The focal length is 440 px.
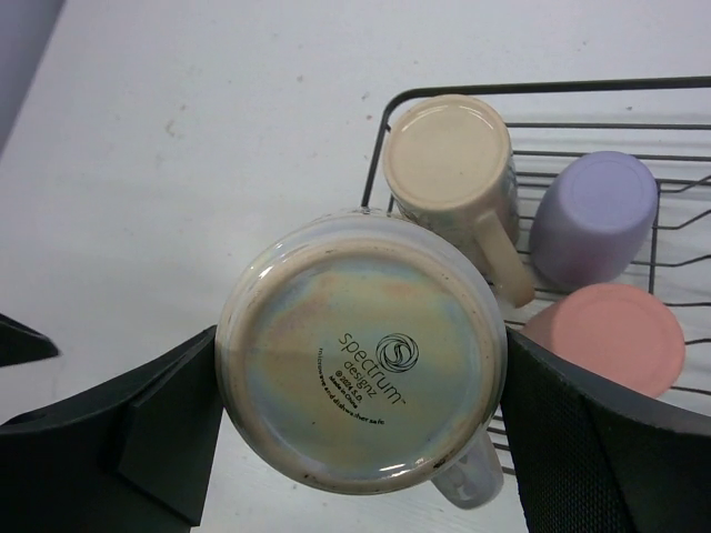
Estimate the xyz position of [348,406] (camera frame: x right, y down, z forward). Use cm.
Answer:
(-0.4, 3.6, 11.9)

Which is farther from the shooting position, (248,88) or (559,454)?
(248,88)

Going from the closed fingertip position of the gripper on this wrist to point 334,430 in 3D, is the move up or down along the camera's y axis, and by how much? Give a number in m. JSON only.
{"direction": "down", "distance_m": 0.025}

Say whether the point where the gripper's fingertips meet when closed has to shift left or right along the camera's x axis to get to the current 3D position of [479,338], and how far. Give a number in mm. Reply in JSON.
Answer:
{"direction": "right", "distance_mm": 32}

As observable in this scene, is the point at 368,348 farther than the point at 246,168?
No

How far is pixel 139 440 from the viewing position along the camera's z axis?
0.272 feet

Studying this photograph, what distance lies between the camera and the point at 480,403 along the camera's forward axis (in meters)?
0.12

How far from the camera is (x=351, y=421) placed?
11.9 cm

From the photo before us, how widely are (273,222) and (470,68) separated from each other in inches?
10.16

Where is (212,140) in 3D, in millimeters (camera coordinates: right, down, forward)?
(-182, -160, 522)

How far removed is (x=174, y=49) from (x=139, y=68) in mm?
59

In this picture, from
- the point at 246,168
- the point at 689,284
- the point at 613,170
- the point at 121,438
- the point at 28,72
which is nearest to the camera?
the point at 121,438

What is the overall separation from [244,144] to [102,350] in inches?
11.26

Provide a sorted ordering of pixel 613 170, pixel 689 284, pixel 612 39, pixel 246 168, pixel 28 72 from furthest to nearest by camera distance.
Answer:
pixel 28 72
pixel 246 168
pixel 612 39
pixel 689 284
pixel 613 170

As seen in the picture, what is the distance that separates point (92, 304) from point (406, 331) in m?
0.52

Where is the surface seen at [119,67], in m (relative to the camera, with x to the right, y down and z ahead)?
(-0.345, -0.291, 0.608)

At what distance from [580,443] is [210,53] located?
0.62 meters

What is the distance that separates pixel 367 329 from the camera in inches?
4.57

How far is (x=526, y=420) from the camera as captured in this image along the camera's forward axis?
0.11 m

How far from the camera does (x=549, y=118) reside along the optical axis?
406 mm

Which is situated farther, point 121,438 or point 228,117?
point 228,117

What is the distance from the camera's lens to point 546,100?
16.18 inches

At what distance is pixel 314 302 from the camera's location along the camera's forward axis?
11.5 centimetres

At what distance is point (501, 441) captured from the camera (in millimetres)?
352

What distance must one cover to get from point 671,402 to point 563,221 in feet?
0.59

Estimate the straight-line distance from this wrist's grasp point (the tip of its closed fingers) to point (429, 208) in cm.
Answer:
11.9

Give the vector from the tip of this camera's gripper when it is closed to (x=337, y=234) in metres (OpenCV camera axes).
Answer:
(-0.006, -0.028, -0.033)
